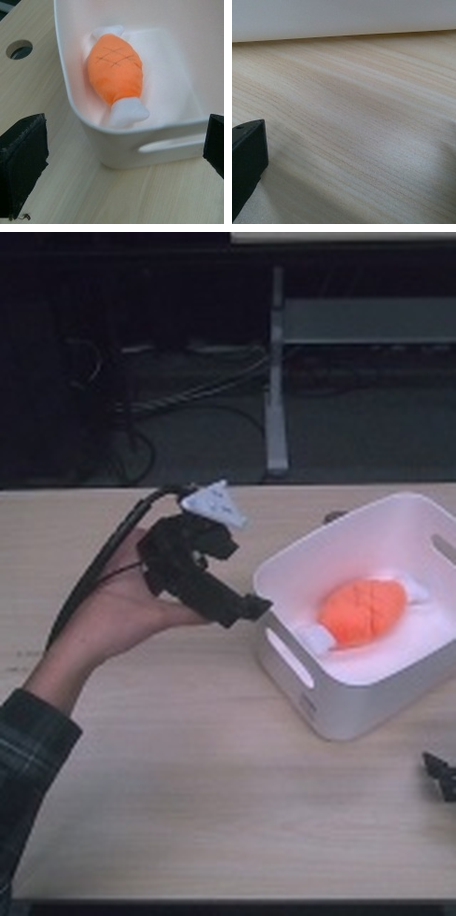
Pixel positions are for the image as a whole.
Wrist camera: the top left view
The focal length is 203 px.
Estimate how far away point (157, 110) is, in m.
0.296
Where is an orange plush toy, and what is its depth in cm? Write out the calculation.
Location: (116, 74)
Edge pixels: (89, 81), (141, 73)
Apparent size = √((141 − 89)² + (81 − 73)²) = 53 px
Physical size ≈ 7.3 cm
Depth = focal length × physical size ÷ apparent size = 203 × 7.3 ÷ 53 = 28.0 cm
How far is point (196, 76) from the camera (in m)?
0.305
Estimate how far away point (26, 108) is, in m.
0.312
